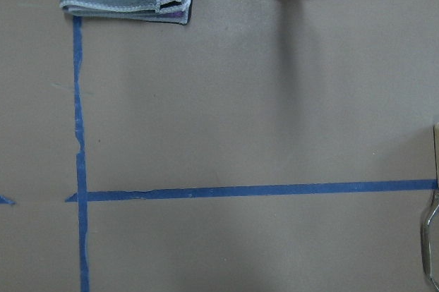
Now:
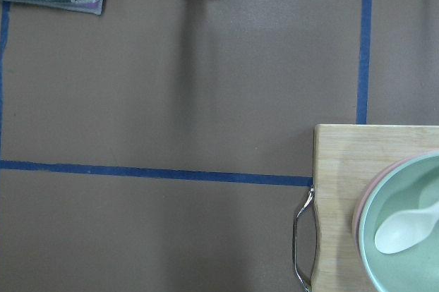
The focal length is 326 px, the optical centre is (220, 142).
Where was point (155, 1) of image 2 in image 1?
[246, 4]
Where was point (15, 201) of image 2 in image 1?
[109, 235]
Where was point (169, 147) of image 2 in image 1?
[277, 161]
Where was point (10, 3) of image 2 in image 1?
[82, 18]
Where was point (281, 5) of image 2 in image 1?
[384, 0]
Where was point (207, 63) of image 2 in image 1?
[311, 67]
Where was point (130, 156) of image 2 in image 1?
[234, 175]
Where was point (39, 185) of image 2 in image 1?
[135, 215]
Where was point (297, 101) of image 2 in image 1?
[412, 100]
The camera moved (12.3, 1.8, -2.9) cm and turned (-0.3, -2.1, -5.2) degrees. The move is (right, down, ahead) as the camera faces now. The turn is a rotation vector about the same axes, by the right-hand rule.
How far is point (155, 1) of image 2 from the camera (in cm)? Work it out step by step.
Match in image 1: (246, 4)
Lens distortion: small
With the camera's turn undone = (246, 4) rotated by (0.3, 2.1, 5.2) degrees = (271, 5)
Shift in x = 271 − 155 = 116 px
Pixels from centre = 271 − 220 = 51 px
Depth = (focal length × move right − pixels from centre × move ahead) / shift = (326 × 12.3 − 51 × (-2.9)) / 116 = (4009.8 − (-147.9)) / 116 = 4157.7 / 116 = 35.8 cm
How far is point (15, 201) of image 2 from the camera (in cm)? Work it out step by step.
Match in image 1: (109, 235)
Lens distortion: small
With the camera's turn undone = (109, 235) rotated by (0.3, 2.1, 5.2) degrees = (115, 222)
Shift in x = 115 − 15 = 100 px
Pixels from centre = 115 − 220 = -105 px
Depth = (focal length × move right − pixels from centre × move ahead) / shift = (326 × 12.3 − (-105) × (-2.9)) / 100 = (4009.8 − 304.5) / 100 = 3705.3 / 100 = 37.1 cm
